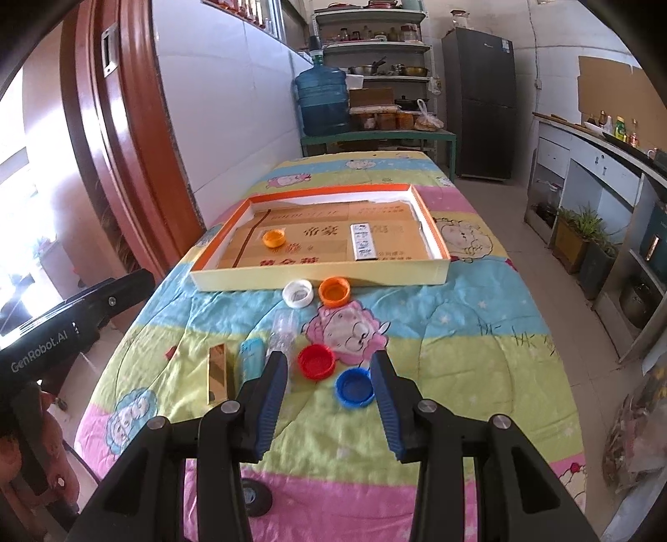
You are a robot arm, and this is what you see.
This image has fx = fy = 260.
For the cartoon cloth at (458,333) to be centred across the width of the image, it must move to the left.
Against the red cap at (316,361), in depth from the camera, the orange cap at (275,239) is farther.
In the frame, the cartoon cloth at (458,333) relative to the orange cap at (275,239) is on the right.
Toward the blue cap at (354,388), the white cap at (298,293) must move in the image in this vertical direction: down.
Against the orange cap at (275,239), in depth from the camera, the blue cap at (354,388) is closer.
